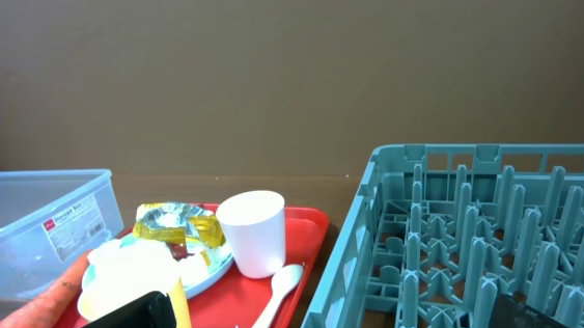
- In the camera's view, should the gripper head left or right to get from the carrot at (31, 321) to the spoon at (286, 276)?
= right
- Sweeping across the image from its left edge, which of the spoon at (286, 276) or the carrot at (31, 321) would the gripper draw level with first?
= the carrot
